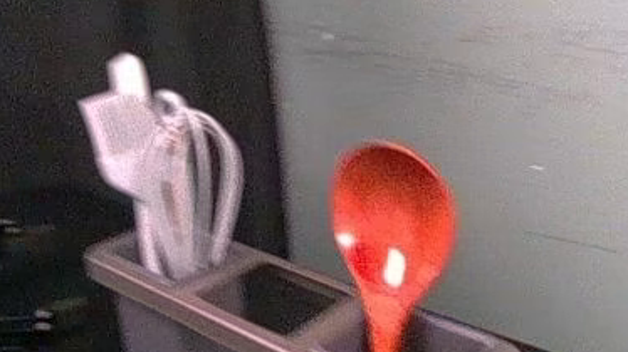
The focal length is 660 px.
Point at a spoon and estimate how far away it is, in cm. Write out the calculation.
Position in the image: (393, 203)
Endpoints: (345, 260), (447, 260)
Apparent span = 447 - 345 = 102 px
True span ≈ 4.6 cm
Distance from the camera = focal length · true span / apparent span = 660 · 4.6 / 102 = 29.8 cm
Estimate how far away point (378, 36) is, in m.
0.905
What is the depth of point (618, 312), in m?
0.827
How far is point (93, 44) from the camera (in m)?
0.876
